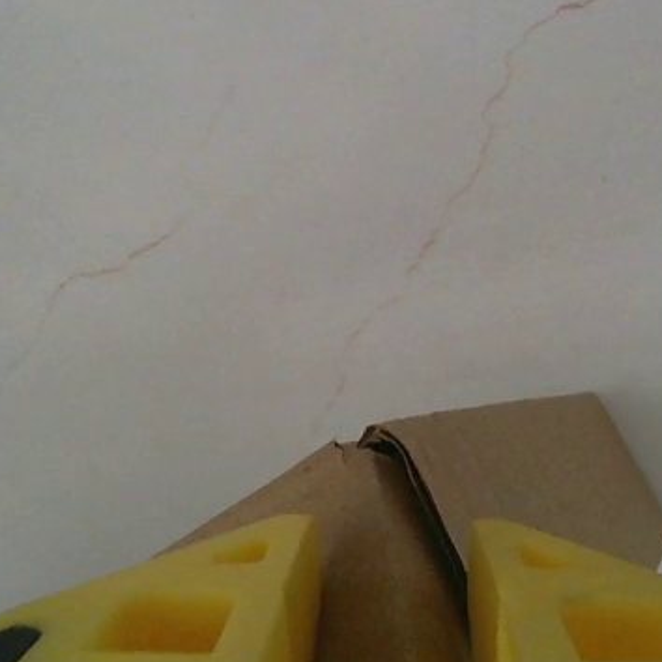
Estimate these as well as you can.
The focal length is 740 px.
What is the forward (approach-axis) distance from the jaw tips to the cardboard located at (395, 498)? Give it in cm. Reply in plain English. Projected onto the approach axis, the distance from the fingertips to the cardboard located at (395, 498) comes to 0.5 centimeters.
